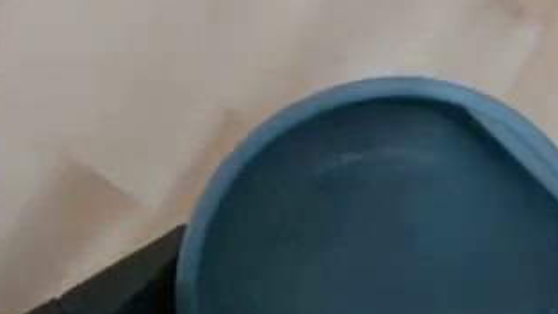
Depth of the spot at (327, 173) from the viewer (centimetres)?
9.9

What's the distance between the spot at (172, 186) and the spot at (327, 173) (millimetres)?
138

